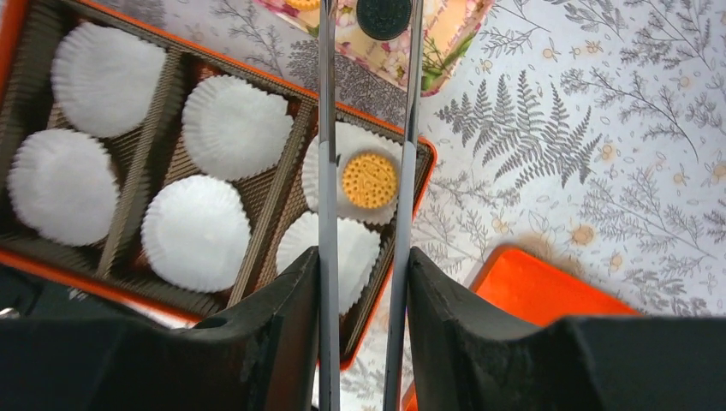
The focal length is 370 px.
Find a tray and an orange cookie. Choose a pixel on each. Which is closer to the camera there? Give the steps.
Tray: at (104, 269), depth ≈ 28.7 cm
Orange cookie: at (369, 173), depth ≈ 32.1 cm
Compare the depths: 28.7 < 32.1
Closer to the camera: tray
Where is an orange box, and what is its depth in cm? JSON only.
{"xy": [520, 284], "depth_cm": 35.6}
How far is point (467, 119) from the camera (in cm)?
33.6
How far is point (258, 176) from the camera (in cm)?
31.1
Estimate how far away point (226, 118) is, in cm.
31.7
